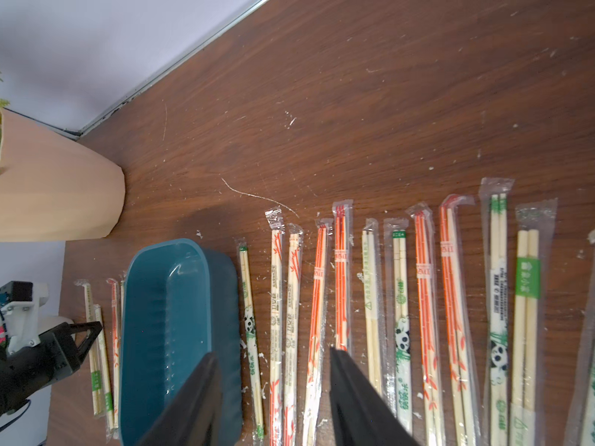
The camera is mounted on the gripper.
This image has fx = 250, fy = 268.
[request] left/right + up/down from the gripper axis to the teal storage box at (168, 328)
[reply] Left: 14.8 cm / down: 21.1 cm.
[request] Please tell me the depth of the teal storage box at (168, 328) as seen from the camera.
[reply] 37.9 cm.
